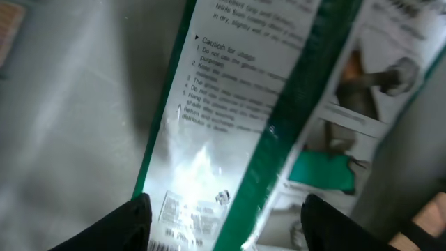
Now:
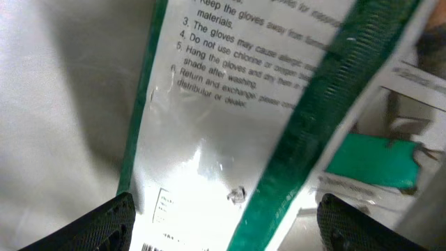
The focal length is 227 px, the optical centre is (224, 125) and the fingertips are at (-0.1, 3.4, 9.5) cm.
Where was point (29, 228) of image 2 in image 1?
[58, 231]
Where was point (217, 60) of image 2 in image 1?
[208, 102]
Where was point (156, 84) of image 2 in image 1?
[167, 117]
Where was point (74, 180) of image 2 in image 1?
[97, 193]
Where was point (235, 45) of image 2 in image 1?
[219, 93]
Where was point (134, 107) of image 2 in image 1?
[150, 134]
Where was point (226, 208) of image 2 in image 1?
[216, 209]
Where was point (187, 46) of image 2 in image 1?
[189, 93]
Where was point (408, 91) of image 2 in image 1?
[337, 120]
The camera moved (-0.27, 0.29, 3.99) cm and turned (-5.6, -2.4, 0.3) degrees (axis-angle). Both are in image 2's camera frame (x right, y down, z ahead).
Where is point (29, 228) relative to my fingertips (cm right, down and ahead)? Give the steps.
In image 1: (58, 231)
Lens distortion: small
Corrected for the turn = (58, 231) rotated by (5.6, 2.4, -0.3) degrees = (79, 203)
Parallax in x = 79 − 29 = 50 px
Pixels from centre = 79 − 224 = -145 px
Depth = (focal length × move right − pixels from centre × move ahead) / parallax = (227 × (-0.27) − (-145) × 3.99) / 50 = (-61.29 − (-578.55)) / 50 = 517.26 / 50 = 10.3 cm
Right of the camera = (x − centre x) × depth / focal length = (29 − 224) × 10.3 / 227 = -8.8 cm
Down from the camera = (y − centre y) × depth / focal length = (228 − 125) × 10.3 / 227 = 4.7 cm
Offset = (right, down, depth) − fingertips = (-8.8, 4.7, 10.3) − (-0.1, 3.4, 9.5) = (-8.7, 1.3, 0.8) cm
Between the fingers? no
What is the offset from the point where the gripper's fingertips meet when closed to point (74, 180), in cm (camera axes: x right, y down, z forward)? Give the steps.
In image 1: (97, 193)
Lens distortion: small
Corrected for the turn = (97, 193) rotated by (5.6, 2.4, -0.3) degrees = (112, 169)
Parallax in x = 112 − 74 = 38 px
Pixels from centre = 112 − 224 = -112 px
Depth = (focal length × move right − pixels from centre × move ahead) / parallax = (227 × (-0.27) − (-112) × 3.99) / 38 = (-61.29 − (-446.88)) / 38 = 385.59 / 38 = 10.1 cm
Right of the camera = (x − centre x) × depth / focal length = (74 − 224) × 10.1 / 227 = -6.7 cm
Down from the camera = (y − centre y) × depth / focal length = (180 − 125) × 10.1 / 227 = 2.4 cm
Offset = (right, down, depth) − fingertips = (-6.7, 2.4, 10.1) − (-0.1, 3.4, 9.5) = (-6.6, -1.0, 0.6) cm
Between the fingers? no
